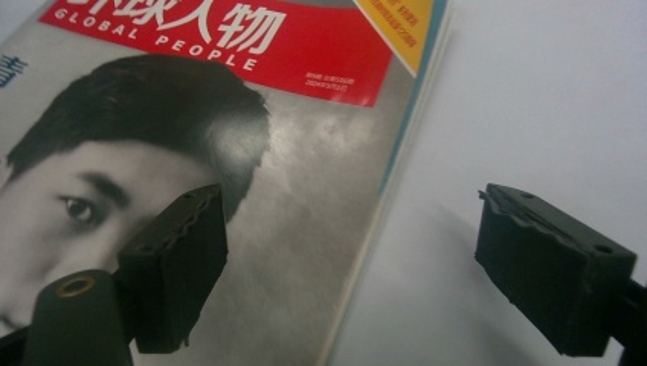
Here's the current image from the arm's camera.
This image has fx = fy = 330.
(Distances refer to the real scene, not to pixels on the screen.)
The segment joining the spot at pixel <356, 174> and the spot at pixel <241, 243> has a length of 4.8 cm.
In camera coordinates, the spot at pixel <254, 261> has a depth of 11.3 cm.
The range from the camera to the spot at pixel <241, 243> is 11.7 cm.
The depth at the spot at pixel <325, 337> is 10.1 cm.
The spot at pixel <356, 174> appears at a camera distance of 12.4 cm.
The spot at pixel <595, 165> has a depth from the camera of 11.7 cm.
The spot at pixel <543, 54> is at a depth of 14.0 cm.
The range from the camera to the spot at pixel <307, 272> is 11.0 cm.
